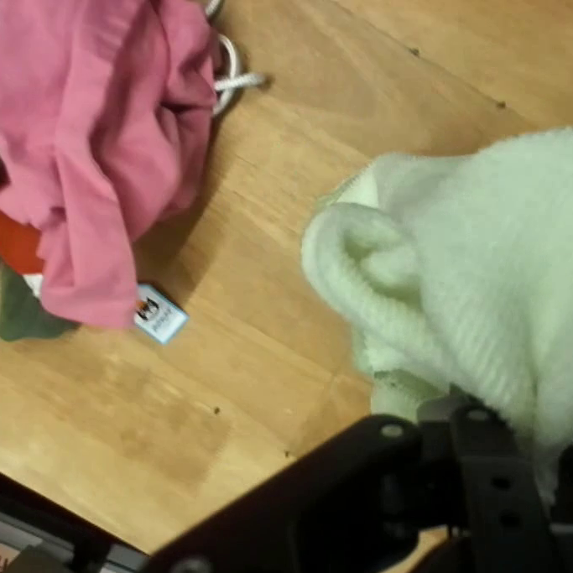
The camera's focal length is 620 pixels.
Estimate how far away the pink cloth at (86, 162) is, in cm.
37.4
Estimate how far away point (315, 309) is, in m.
0.465
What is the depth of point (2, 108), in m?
0.349
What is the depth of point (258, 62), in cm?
42.6
